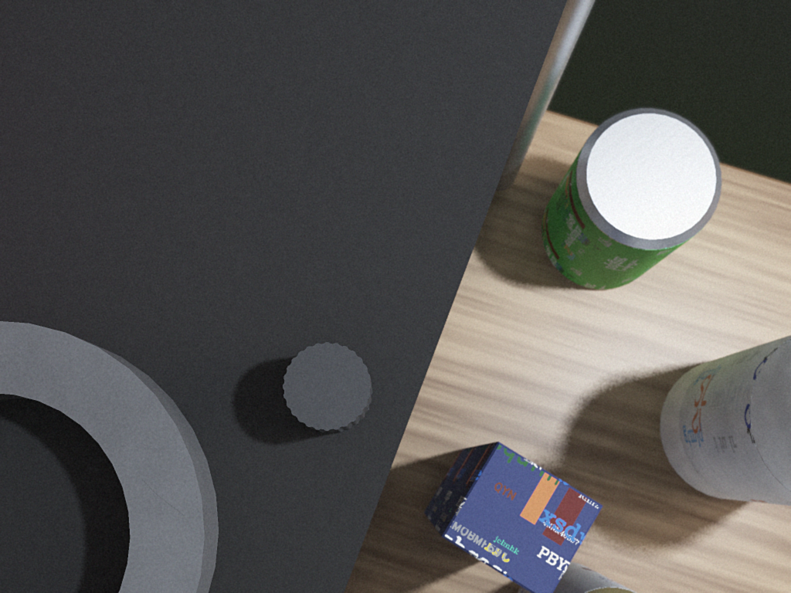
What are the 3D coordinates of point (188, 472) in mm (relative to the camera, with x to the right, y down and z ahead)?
(-54, 46, 286)

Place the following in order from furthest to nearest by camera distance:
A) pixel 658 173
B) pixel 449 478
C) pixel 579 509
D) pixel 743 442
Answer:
pixel 449 478
pixel 658 173
pixel 743 442
pixel 579 509

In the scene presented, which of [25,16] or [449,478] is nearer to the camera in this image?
[25,16]

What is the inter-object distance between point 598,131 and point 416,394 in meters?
0.23

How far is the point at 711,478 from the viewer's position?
0.54m

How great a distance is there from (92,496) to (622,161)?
11.32 inches

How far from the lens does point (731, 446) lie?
0.48 metres

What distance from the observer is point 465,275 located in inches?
23.92

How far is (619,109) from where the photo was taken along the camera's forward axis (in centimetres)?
134.4

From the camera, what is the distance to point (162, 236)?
1.049ft

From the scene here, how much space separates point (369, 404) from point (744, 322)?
0.35m

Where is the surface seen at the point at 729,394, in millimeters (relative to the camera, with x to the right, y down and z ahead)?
(146, 43, 479)

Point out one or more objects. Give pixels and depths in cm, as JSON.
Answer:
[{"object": "cap", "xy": [327, 387], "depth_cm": 28.9}]

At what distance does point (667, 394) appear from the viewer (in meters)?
0.60

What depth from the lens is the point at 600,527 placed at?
1.926 ft

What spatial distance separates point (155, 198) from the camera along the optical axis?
32.1 centimetres

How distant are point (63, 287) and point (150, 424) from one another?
2.23 inches

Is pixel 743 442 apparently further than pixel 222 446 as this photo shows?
Yes
